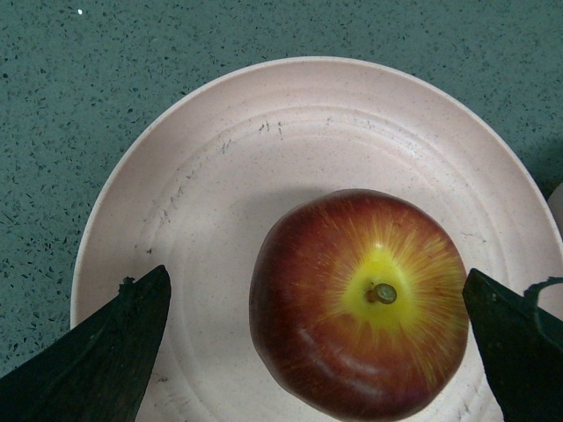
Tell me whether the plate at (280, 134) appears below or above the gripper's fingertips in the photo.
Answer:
Above
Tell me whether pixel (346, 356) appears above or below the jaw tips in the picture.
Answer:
Below
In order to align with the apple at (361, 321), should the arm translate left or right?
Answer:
Right
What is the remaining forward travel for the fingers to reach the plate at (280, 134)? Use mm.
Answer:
104 millimeters
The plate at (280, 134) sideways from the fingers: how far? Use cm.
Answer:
Left by 1.1 centimeters
